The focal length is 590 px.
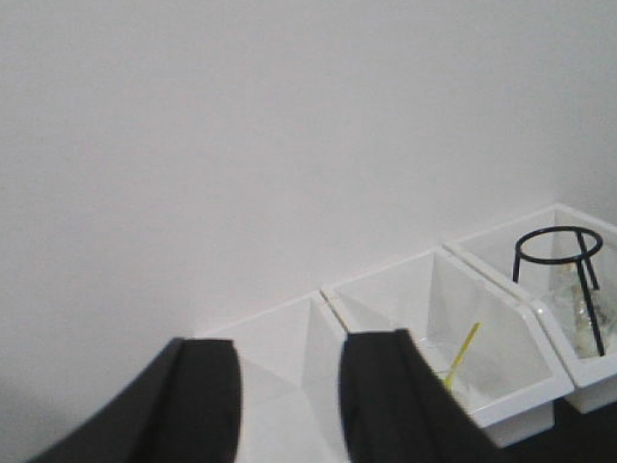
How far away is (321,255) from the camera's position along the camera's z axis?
68.3cm

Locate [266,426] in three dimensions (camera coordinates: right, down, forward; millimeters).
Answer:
(-48, 219, 663)

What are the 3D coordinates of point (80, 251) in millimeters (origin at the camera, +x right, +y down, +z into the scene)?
(-241, 22, 616)

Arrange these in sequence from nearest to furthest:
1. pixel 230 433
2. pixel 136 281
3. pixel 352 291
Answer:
pixel 230 433 < pixel 136 281 < pixel 352 291

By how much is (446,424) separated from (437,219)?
63.5 cm

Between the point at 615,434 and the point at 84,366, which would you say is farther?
the point at 84,366

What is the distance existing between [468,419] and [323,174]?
57.4cm

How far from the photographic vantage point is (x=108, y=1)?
555 millimetres

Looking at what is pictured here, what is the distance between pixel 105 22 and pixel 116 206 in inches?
7.17

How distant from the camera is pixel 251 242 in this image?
65.8cm

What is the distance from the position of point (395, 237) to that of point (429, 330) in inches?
4.76

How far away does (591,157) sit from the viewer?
73.2 cm

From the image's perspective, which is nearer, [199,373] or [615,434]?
[199,373]

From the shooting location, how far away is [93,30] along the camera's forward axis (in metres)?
0.559

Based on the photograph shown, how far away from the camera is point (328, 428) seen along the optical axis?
2.060 feet

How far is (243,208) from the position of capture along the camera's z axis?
64.5 centimetres

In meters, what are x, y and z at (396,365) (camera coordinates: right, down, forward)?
(0.015, 0.024, 0.104)

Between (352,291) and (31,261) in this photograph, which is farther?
(352,291)

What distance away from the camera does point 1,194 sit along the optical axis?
581mm

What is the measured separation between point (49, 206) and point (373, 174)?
34.8 centimetres

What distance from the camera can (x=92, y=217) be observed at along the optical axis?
60.9 cm

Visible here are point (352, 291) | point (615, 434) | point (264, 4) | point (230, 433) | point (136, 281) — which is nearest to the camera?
point (230, 433)

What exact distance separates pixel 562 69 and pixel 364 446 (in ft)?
2.292
